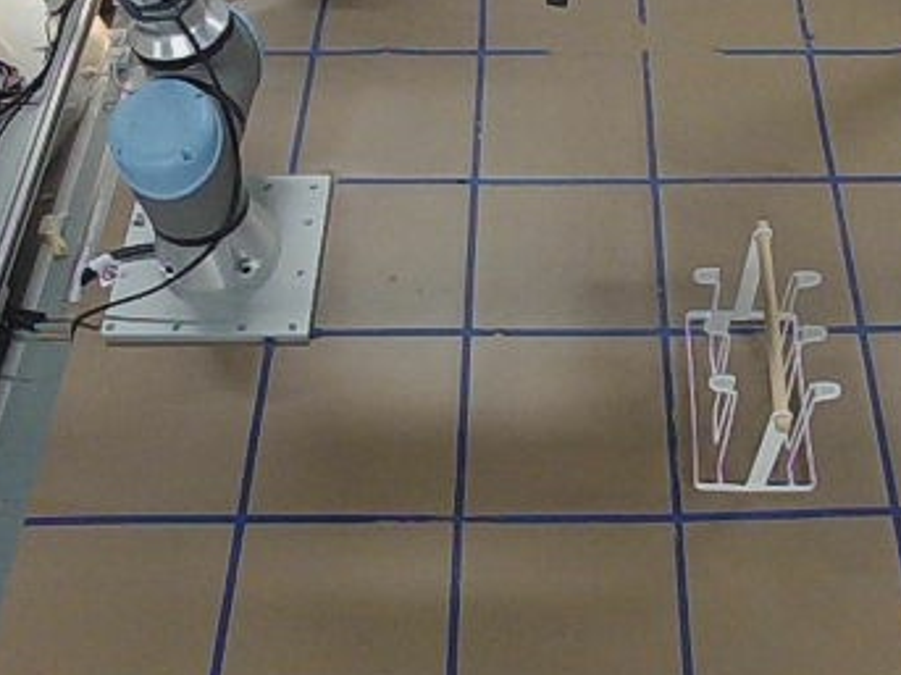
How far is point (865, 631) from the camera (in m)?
0.999
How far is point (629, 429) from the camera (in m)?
1.113
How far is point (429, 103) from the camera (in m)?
1.367
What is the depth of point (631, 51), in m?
1.414
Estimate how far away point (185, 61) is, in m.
1.067
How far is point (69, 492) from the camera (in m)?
1.079
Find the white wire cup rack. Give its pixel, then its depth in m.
(749, 397), 1.126 m
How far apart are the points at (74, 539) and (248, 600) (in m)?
0.210
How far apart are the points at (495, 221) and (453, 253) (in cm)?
7.2
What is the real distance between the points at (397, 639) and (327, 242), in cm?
52.3
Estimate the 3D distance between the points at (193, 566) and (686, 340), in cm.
61.2
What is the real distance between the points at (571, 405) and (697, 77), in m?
0.567
